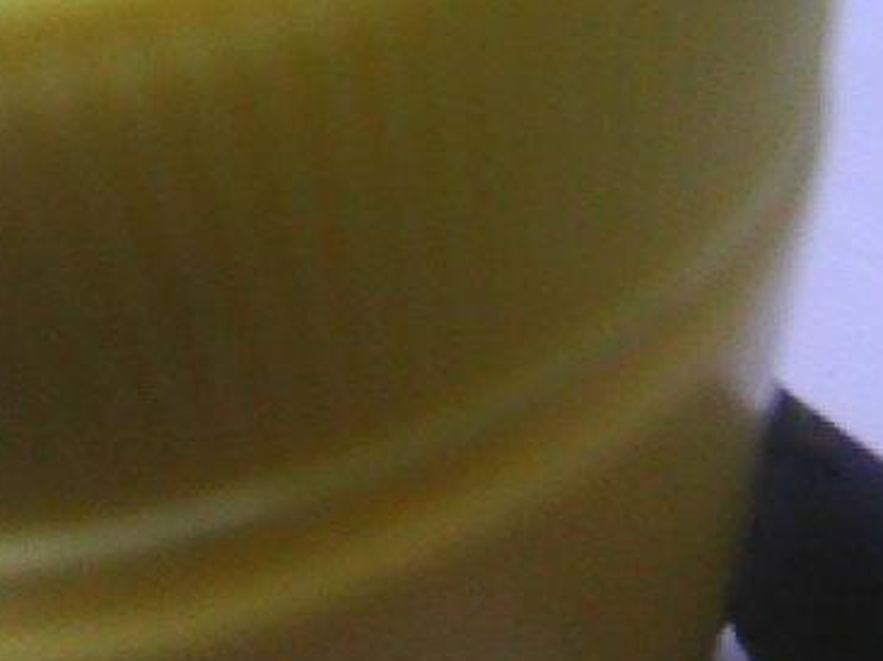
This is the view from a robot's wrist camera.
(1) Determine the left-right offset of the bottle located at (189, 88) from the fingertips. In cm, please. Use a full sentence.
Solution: Laterally, the bottle located at (189, 88) lies away from the gripper tips by 2.5 cm left.
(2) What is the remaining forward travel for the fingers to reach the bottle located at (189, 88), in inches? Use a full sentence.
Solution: In the gripper's forward direction, the gap from the tips to the bottle located at (189, 88) measures 3.1 in.
